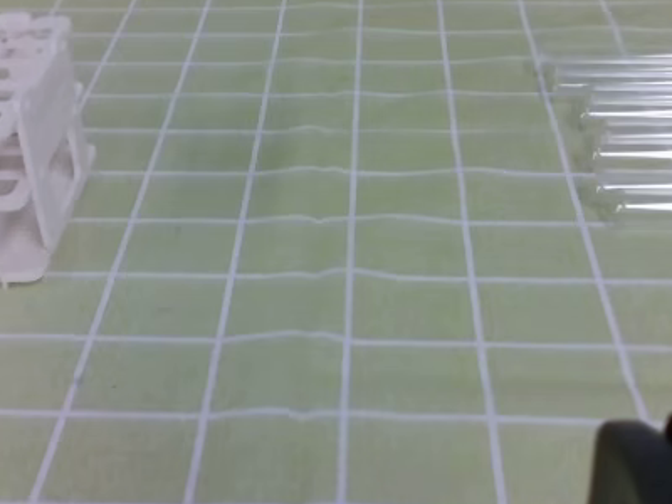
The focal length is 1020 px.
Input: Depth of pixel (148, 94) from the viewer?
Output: 53.2 cm.
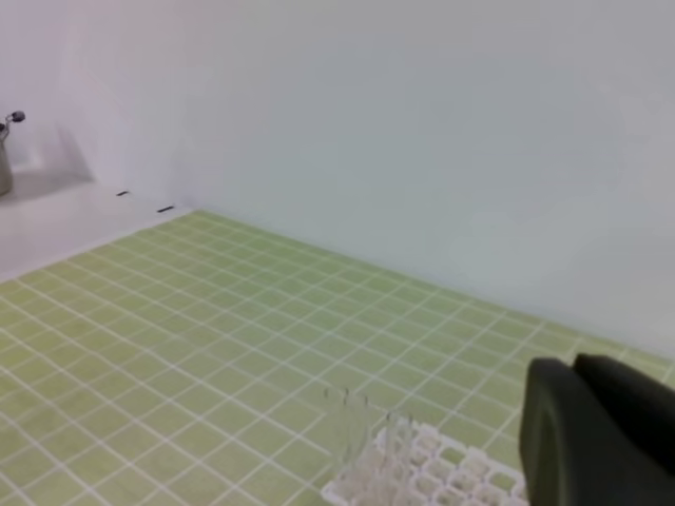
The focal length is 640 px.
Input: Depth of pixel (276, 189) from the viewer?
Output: 102.3 cm.
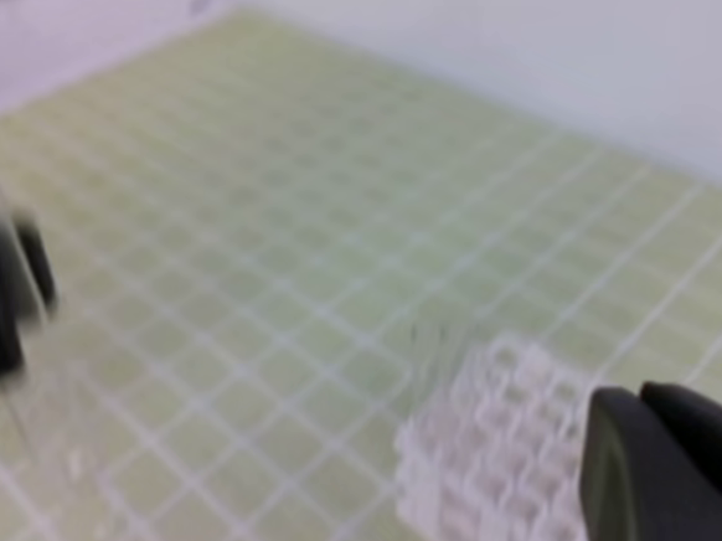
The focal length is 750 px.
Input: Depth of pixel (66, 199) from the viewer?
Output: 72.2 cm.
